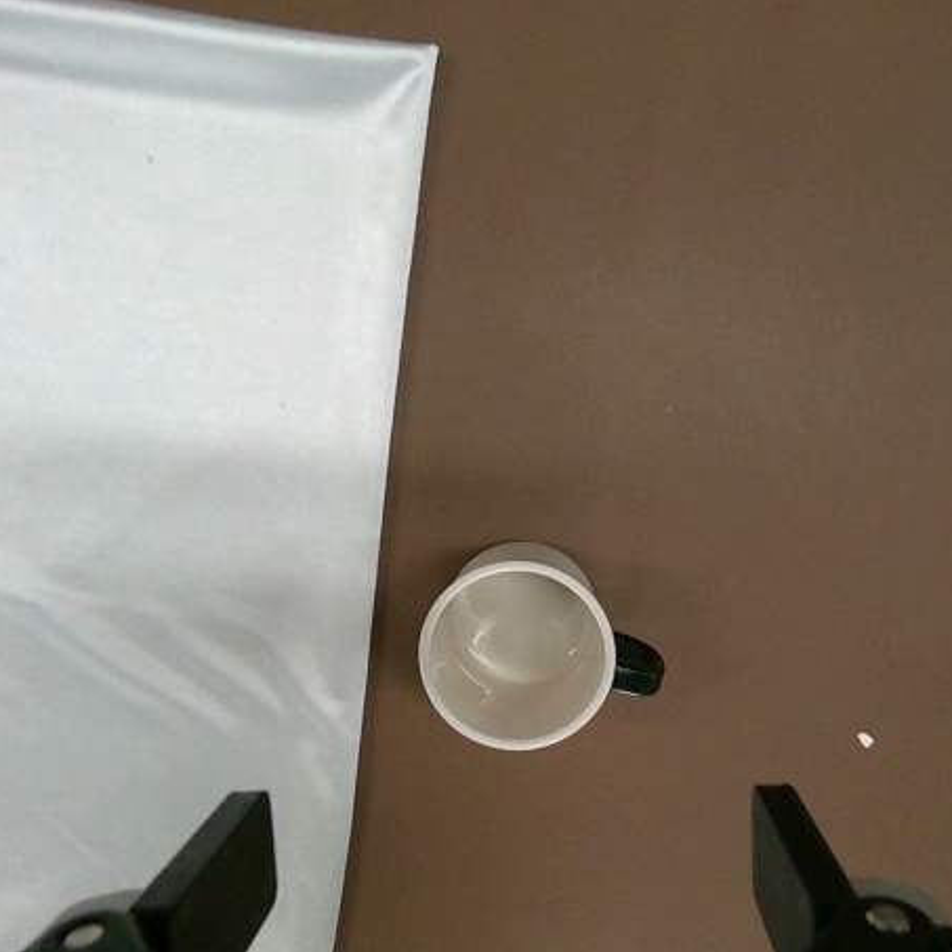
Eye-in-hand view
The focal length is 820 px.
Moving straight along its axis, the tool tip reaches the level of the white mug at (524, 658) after 0.311 m.
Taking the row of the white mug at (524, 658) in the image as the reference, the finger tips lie below it.
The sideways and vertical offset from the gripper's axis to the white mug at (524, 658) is 0.012 m to the left and 0.068 m down.
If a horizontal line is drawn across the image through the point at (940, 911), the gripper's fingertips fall above it.
